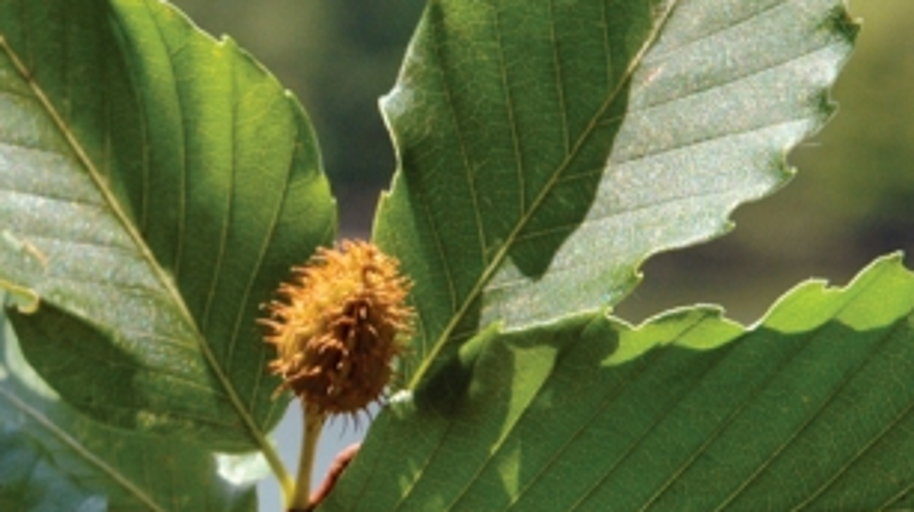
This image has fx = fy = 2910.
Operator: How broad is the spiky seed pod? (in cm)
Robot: 1.5
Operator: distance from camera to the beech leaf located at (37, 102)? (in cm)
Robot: 33.0
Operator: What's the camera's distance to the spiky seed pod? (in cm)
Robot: 31.9
